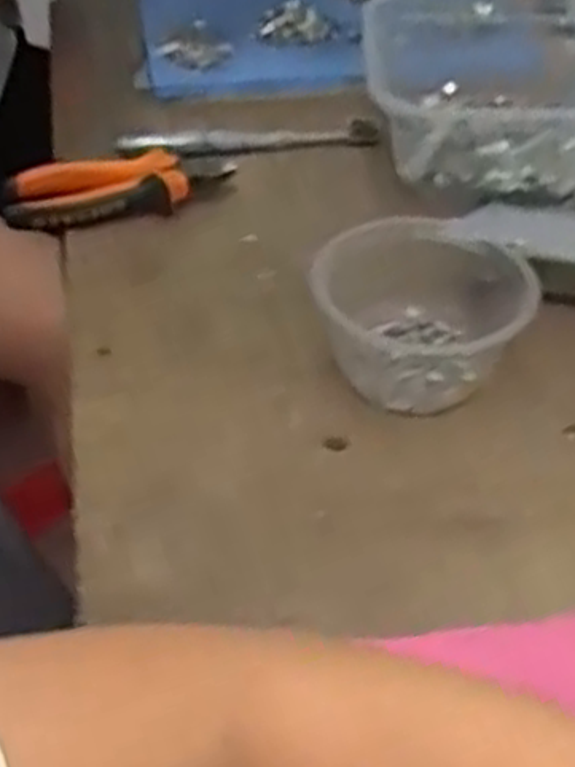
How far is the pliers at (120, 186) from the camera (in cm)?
75.3
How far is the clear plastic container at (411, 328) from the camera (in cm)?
62.9
